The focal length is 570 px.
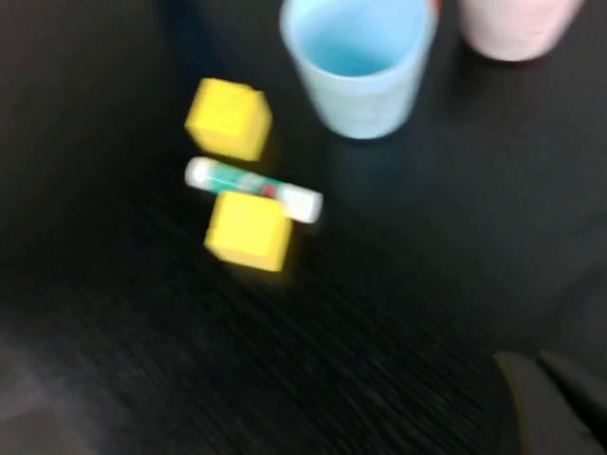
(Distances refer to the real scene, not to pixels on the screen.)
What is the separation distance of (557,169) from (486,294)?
8.8cm

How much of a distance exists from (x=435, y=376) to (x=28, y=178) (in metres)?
0.30

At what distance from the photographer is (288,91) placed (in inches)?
15.63

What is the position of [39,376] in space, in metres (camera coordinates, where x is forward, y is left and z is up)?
(0.360, 0.159, -0.089)

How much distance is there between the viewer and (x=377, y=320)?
0.34 metres

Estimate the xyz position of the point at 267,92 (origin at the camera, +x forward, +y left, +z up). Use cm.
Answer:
(40.0, 1.9, 9.9)

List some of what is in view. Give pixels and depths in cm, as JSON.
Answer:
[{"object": "glue stick", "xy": [253, 188], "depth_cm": 36.7}]

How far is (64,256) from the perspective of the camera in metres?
0.38

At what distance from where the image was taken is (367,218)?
1.171 feet

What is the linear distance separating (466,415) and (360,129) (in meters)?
0.18

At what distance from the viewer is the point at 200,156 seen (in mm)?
395

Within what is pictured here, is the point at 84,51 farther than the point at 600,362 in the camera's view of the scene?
Yes

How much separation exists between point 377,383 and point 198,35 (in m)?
0.28

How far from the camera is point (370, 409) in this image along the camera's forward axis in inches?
12.79

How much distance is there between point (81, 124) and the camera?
0.41m

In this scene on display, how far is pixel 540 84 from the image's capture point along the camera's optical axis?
367mm

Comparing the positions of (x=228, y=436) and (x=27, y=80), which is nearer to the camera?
(x=228, y=436)
